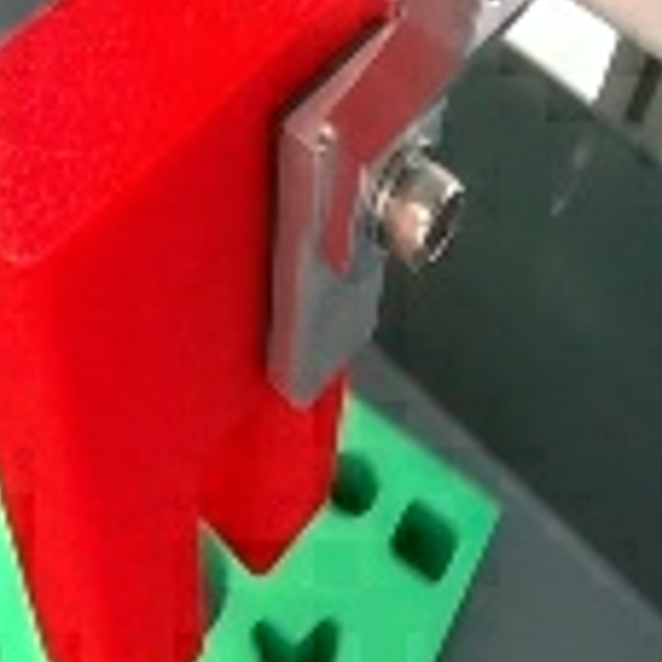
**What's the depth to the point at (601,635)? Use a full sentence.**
The z-distance from the camera to the point at (601,635) is 46.5 centimetres.

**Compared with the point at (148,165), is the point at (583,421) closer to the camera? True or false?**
False

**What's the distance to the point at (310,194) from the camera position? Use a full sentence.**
The distance between the lens and the point at (310,194) is 12.5 centimetres.

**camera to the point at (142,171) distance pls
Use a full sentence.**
Looking through the camera, the point at (142,171) is about 11.1 centimetres away.

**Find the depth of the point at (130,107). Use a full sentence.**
The point at (130,107) appears at a camera distance of 11.6 centimetres.

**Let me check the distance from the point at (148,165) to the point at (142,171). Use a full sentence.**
A straight line from the point at (148,165) to the point at (142,171) would be 0.1 centimetres long.

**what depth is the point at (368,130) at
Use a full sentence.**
Judging by eye, the point at (368,130) is 12.3 centimetres from the camera.

